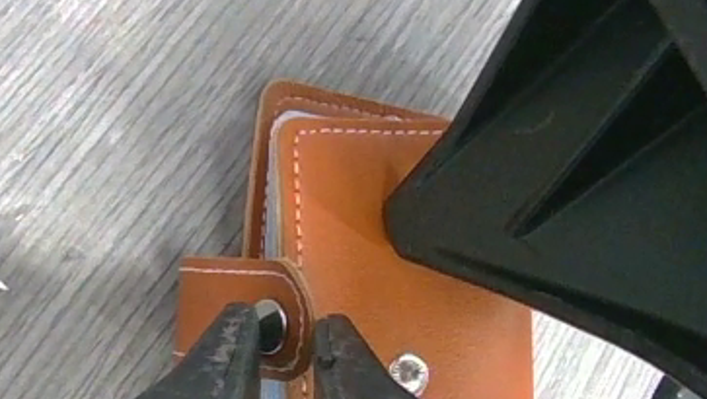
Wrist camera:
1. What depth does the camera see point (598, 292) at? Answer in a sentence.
From where the picture was taken, point (598, 292) is about 129 millimetres away.
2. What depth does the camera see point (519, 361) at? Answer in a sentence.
From where the picture was taken, point (519, 361) is about 185 millimetres away.
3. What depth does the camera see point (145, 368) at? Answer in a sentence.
From where the picture was taken, point (145, 368) is about 171 millimetres away.
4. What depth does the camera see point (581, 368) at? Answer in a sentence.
From where the picture was taken, point (581, 368) is about 243 millimetres away.
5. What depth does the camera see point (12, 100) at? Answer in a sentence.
From where the picture was taken, point (12, 100) is about 157 millimetres away.
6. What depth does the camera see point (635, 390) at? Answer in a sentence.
From where the picture was taken, point (635, 390) is about 255 millimetres away.
